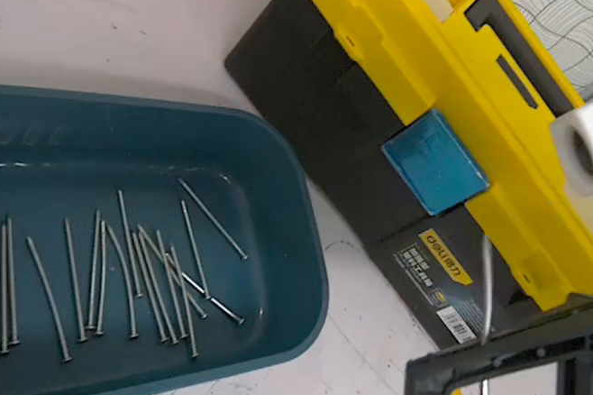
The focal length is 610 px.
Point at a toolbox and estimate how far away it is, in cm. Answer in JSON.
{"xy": [394, 67], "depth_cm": 41.9}
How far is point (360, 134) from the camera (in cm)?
47.3
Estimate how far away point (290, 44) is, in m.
0.465
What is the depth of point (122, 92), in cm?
45.1
